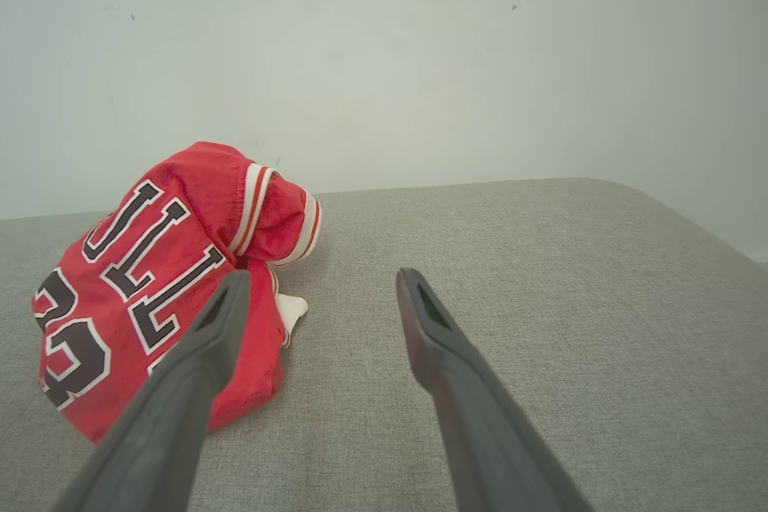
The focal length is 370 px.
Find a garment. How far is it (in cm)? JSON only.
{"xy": [156, 287], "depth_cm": 20.4}
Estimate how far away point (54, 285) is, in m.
0.215
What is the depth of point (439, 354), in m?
0.081
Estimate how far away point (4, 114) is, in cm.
63.5
